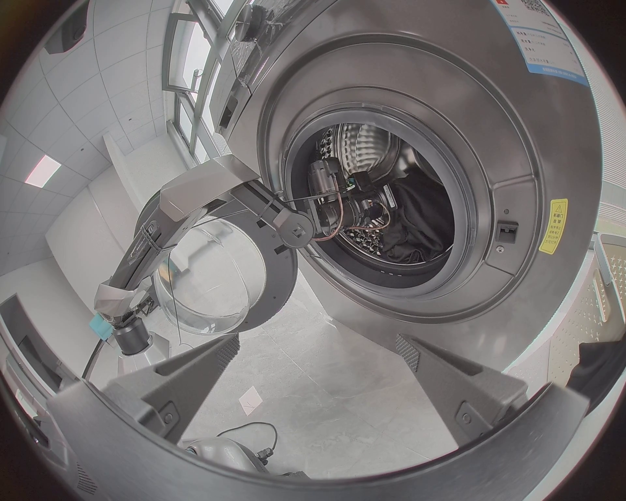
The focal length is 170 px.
Could you check which is nearer to the camera, the point at 350,254 or the point at 288,128?
Answer:
point at 288,128
Estimate the distance between the camera and the point at 344,344. Report lengths in centimeters. No need to be exact.
Answer:
56
The point at 253,375 farther than the point at 292,109 by (centimeters)? No need to be exact.
Answer:
39
